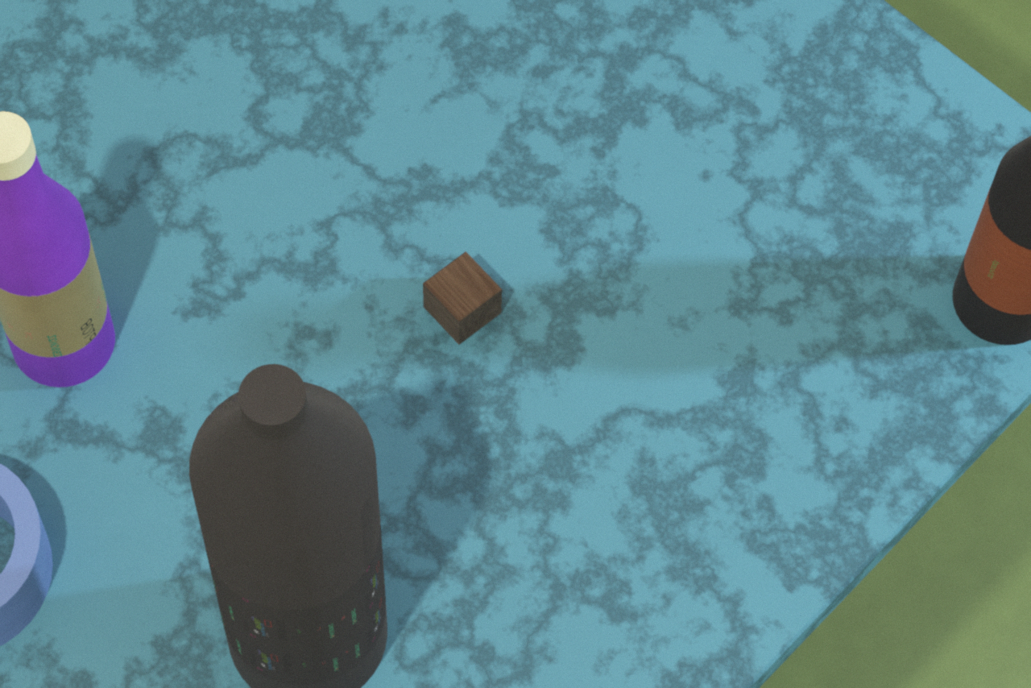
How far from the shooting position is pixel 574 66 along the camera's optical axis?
1.595 m

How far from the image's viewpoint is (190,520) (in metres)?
1.459

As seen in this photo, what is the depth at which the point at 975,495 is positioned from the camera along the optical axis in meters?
2.307

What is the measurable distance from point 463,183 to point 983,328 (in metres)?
0.319

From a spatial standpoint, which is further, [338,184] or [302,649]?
[338,184]

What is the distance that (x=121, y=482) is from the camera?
146.8cm

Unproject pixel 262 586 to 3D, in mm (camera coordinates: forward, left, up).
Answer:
(1248, 122, -117)

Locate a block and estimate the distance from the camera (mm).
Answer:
(462, 297), 1487 mm

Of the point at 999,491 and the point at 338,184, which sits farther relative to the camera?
the point at 999,491

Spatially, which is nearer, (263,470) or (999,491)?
(263,470)

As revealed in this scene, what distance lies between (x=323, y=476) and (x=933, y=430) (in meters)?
0.448

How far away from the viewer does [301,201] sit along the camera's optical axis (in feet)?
5.083

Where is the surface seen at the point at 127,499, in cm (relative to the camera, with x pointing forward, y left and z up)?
(146.3, 21.9, -8.7)

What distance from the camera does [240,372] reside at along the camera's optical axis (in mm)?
1499

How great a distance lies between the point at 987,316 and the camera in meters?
1.495

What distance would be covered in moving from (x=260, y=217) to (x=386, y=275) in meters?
0.084

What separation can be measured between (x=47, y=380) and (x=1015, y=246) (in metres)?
0.550

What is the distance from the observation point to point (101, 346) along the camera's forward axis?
147.8 cm
